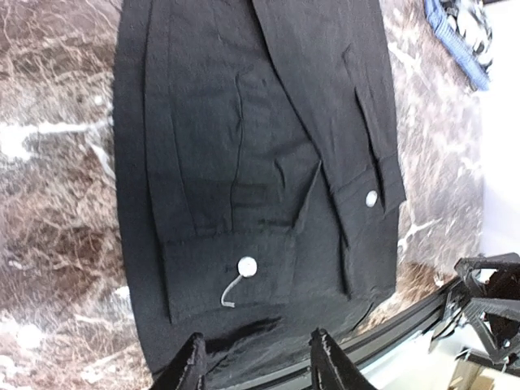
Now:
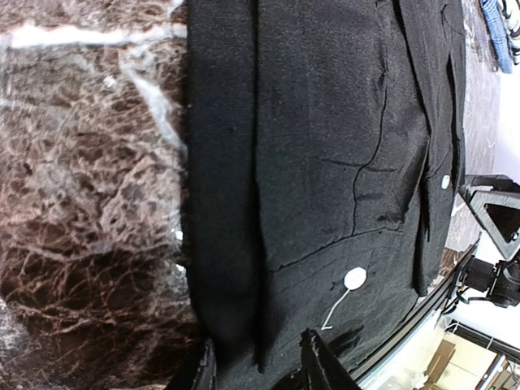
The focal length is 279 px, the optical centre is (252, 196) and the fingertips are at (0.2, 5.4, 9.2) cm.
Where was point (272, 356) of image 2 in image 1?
[177, 310]
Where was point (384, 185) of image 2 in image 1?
[266, 198]
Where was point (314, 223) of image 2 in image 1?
[195, 219]
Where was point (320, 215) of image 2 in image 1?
[199, 215]
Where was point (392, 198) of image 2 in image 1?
[276, 208]
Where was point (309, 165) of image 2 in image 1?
[183, 183]
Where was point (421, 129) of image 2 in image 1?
[309, 154]
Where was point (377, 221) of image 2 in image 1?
[257, 223]
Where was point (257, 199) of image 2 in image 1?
[151, 201]
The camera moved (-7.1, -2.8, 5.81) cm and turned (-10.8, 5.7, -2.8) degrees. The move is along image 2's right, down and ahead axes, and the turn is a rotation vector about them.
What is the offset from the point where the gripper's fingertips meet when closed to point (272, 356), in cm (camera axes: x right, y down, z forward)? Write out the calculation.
Match in image 1: (177, 310)
Lens distortion: too large to triangulate
Depth by eye ≈ 10.3 cm
Right of the camera ≈ 0.8 cm
Down from the camera ≈ 6.7 cm
Offset = (right, down, depth) - fingertips = (0.8, 6.7, 10.3) - (0.2, 5.4, 9.2) = (0.6, 1.3, 1.1) cm
Would the fingertips close on that exact spot? maybe
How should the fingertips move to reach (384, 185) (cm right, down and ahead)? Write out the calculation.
Match in image 1: (266, 198)
Lens distortion: noticeable, but triangulation still works here
Without the rotation = (266, 198) rotated by (10.8, -5.7, 2.8) degrees = (239, 145)
Parallax in x = 239 - 384 = -145 px
Pixels from centre = 239 - 252 = -13 px
Depth = (focal length · move right - pixels from centre · move ahead) / parallax = (279 · (-7.1) - (-13) · 5.81) / (-145) = (-1980.9 - (-75.53)) / (-145) = -1905.37 / (-145) = 13.1 cm
Right of the camera ≈ 6.7 cm
Down from the camera ≈ -0.5 cm
Offset = (right, down, depth) - fingertips = (6.7, -0.5, 13.1) - (0.2, 5.4, 9.2) = (6.5, -5.9, 3.9) cm
Would the fingertips close on that exact spot? no
